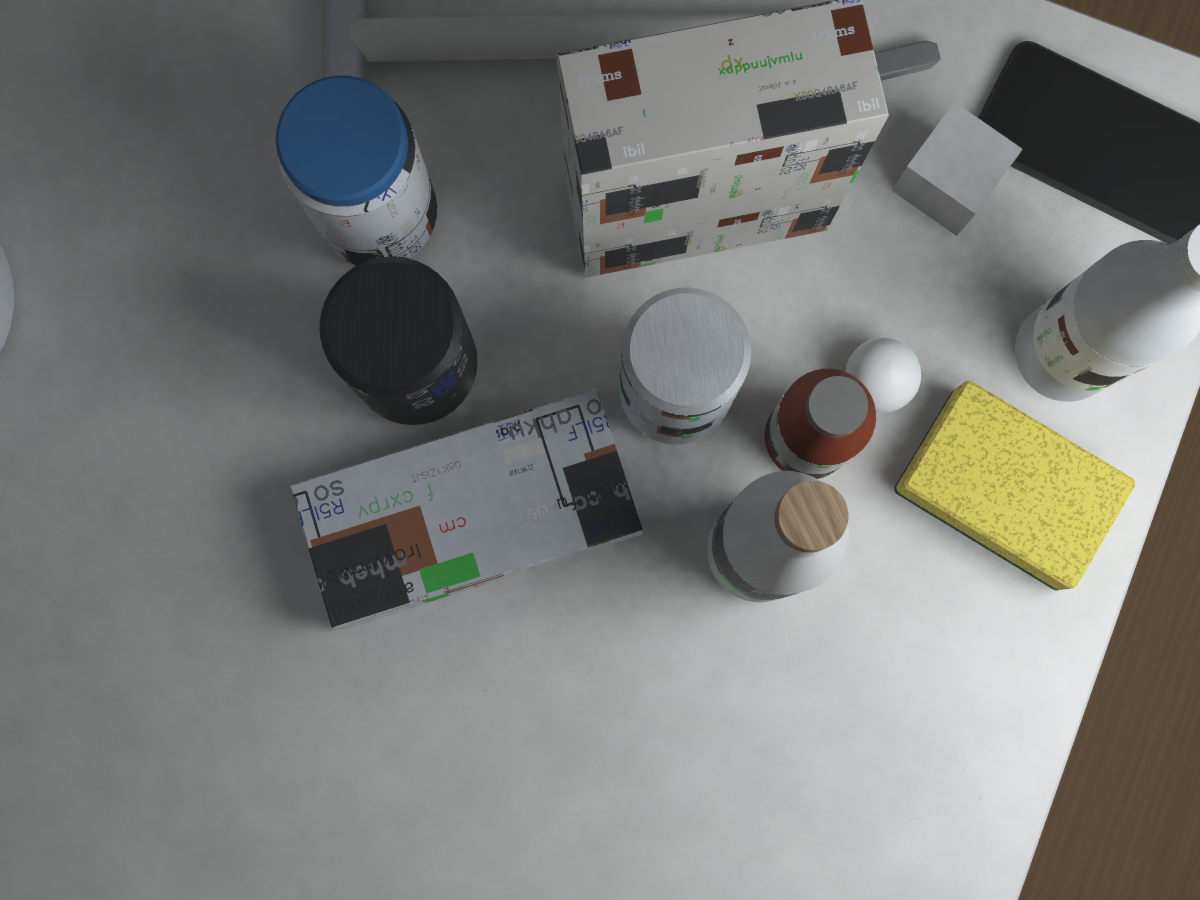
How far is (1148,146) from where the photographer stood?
36.25 inches

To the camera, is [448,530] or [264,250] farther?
[264,250]

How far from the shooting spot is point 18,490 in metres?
0.90

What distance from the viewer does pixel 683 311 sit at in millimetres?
792

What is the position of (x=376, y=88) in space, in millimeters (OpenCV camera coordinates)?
(-113, -184, 792)

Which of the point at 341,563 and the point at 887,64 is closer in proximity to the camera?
the point at 341,563

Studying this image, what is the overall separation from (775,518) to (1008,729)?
0.940 ft

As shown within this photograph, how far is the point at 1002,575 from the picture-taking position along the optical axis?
0.90 meters

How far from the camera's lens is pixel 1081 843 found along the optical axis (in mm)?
1744

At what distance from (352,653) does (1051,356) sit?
42.4 cm

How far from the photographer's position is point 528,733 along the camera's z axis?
0.89m

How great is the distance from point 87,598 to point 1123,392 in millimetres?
612

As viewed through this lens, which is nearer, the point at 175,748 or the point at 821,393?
the point at 821,393

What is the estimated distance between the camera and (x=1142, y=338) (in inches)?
29.90

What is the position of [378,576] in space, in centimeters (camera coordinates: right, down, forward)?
(-12.2, 7.0, 86.1)

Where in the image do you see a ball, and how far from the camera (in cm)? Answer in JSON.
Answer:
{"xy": [886, 372], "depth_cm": 86.9}

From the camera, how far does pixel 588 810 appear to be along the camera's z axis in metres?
0.88

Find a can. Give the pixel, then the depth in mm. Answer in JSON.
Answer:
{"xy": [682, 364], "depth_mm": 789}

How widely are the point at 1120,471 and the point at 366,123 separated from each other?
0.45 m
